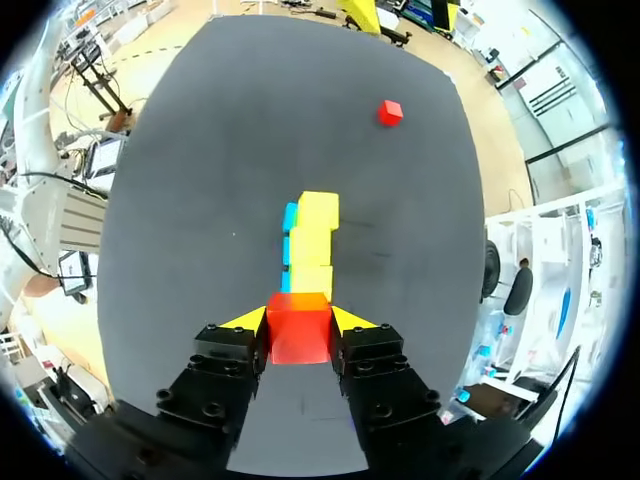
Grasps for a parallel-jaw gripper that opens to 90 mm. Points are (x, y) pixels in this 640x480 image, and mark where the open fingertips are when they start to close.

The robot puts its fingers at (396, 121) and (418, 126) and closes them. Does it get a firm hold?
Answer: No

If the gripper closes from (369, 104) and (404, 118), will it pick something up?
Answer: Yes

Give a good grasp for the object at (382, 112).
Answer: [[373, 112], [402, 120]]

